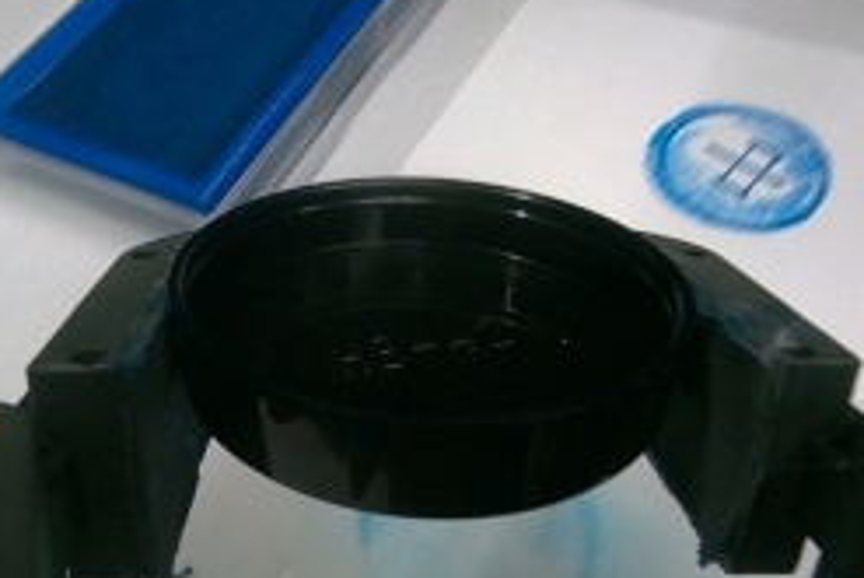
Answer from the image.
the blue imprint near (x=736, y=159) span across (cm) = 4.3
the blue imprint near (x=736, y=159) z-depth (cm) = 18.9
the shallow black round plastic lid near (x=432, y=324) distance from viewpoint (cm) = 9.3
